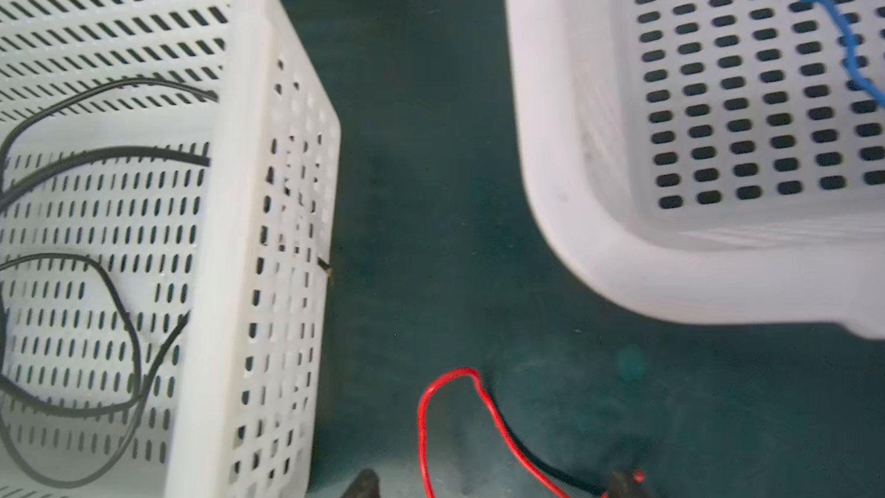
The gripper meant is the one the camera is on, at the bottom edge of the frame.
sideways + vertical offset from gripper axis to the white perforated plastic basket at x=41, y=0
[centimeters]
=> To center the white perforated plastic basket at x=41, y=0 on the tool axis, the gripper moves 20.1 centimeters left and 10.0 centimeters up.
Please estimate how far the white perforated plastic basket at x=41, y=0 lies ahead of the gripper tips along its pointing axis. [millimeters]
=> Roughly 155 millimeters ahead of the tips.
